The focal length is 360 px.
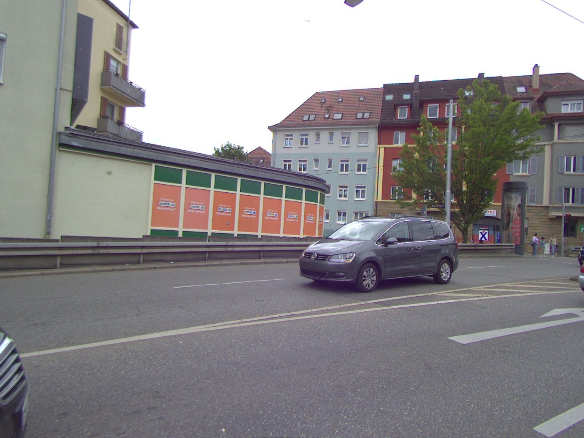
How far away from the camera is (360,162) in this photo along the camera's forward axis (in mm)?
46020

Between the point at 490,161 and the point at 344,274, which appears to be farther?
the point at 490,161

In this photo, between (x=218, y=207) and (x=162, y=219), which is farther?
(x=218, y=207)

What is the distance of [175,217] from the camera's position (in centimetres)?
1319

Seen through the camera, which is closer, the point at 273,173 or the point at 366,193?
the point at 273,173

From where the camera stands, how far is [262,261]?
1244 centimetres

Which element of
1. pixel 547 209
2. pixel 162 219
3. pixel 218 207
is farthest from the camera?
pixel 547 209

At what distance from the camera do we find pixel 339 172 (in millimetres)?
46440

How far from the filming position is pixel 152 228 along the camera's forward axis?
41.5 feet

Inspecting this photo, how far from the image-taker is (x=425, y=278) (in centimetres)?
972

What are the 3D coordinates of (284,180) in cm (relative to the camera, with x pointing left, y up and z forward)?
(33, 170, 1635)

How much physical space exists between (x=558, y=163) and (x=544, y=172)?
5.21 ft

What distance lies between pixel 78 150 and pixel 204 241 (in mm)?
4794

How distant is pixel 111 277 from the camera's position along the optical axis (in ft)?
26.7

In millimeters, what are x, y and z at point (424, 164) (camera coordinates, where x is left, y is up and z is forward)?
(-8302, 3254, 22786)

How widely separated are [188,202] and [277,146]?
36.6m

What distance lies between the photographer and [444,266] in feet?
31.6

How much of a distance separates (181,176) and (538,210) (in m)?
41.1

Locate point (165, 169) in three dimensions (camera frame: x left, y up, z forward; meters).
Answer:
(4.60, 1.72, 12.92)

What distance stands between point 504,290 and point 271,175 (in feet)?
32.7

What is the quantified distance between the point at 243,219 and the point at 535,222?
125ft

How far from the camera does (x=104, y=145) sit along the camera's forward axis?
1156 centimetres

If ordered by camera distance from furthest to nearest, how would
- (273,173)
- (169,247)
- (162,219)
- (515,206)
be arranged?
(515,206) > (273,173) > (162,219) > (169,247)
